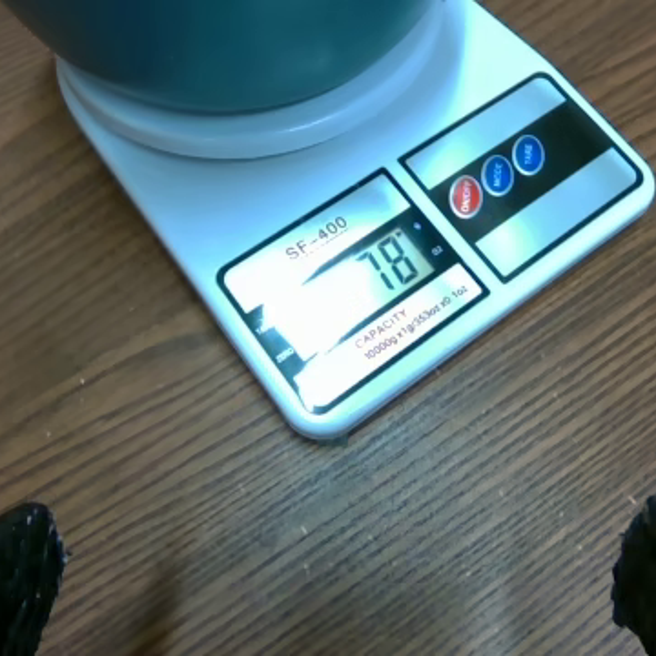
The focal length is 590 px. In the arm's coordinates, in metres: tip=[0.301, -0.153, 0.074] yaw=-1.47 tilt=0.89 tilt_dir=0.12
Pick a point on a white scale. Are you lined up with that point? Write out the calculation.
White scale: pixel (370, 212)
Where the gripper would land if lowered vertically: (355, 567)
Gap right in the image ≈ 0.006 m
Gap up in the image ≈ 0.106 m
Image right, in the arm's axes = (cos(yaw), sin(yaw)) = (cos(-1.47), sin(-1.47)) = (0.101, -0.995)
Image up, in the arm's axes = (-sin(yaw), cos(yaw)) = (0.995, 0.101)
Move = gap right × image right + gap up × image up = 0.006 × (0.101, -0.995) + 0.106 × (0.995, 0.101) = (0.106, 0.005) m
Goal = tip + move = (0.301, -0.153) + (0.106, 0.005) = (0.407, -0.148) m
Length of the move = √(0.106² + 0.005²) = 0.106 m
Lined up (within 0.02 m)? 0.106 ≥ 0.02, so no
